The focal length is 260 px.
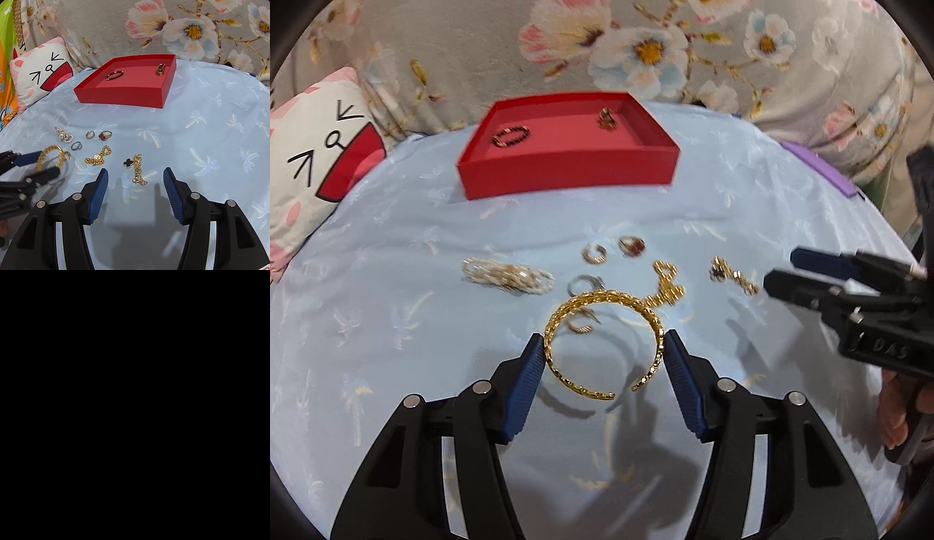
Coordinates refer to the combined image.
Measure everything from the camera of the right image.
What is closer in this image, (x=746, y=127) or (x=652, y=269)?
(x=652, y=269)

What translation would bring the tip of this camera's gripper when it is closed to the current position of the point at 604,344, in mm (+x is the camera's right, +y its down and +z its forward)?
(2, 10, 20)

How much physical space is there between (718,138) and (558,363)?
0.465 metres

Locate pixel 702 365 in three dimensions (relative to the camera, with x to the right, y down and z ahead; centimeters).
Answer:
(3.6, 3.4, 8.2)

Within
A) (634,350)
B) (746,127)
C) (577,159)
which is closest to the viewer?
(634,350)

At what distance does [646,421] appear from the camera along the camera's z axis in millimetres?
119

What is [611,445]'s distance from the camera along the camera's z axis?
109 mm

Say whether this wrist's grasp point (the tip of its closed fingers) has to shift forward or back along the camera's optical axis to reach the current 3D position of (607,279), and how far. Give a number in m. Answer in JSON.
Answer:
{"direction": "forward", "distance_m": 0.054}

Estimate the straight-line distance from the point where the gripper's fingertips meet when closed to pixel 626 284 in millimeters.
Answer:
60

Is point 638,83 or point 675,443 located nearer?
point 675,443

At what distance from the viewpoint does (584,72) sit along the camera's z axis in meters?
0.417

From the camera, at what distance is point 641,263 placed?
0.197 metres

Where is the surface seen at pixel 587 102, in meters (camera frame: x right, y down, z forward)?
(-0.027, -0.301, 0.390)

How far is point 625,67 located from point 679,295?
1.661 feet

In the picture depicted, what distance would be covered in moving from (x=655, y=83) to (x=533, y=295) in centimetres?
54.9

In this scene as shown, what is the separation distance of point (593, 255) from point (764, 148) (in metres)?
0.506

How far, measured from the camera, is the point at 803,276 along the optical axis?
0.113 meters

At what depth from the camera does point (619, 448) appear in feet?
0.355

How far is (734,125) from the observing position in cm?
43.5

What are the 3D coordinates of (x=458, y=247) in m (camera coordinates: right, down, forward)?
(-0.126, -0.019, 0.199)

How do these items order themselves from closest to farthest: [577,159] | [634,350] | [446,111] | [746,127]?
[634,350] → [577,159] → [446,111] → [746,127]

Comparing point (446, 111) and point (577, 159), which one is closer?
point (577, 159)

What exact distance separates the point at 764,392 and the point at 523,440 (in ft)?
0.480

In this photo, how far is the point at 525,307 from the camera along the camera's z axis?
0.164 m

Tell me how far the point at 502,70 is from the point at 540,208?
0.389m

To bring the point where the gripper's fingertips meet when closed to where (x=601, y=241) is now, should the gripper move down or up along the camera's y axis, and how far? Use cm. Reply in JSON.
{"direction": "up", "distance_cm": 5.8}

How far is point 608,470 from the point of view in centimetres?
10.0
